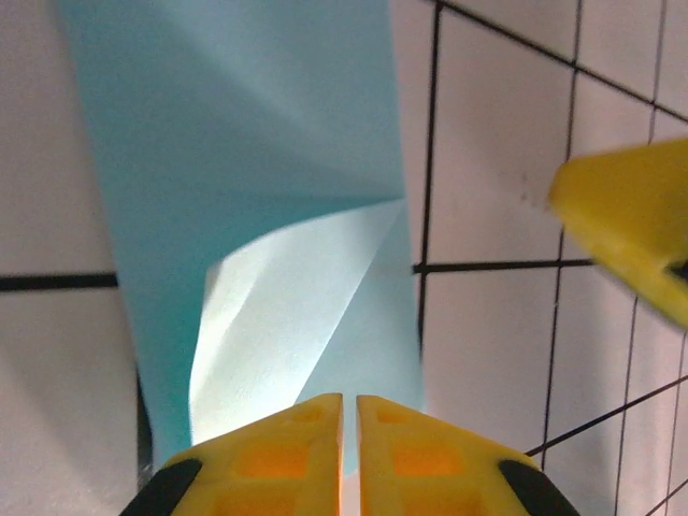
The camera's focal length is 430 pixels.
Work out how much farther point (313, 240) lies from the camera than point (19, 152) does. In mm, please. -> 44
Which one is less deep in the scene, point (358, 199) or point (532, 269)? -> point (358, 199)
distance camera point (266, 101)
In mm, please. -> 122
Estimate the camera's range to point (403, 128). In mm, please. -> 153
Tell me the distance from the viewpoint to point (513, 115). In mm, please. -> 188
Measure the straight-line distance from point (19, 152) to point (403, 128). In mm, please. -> 113
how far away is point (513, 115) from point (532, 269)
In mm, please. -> 74
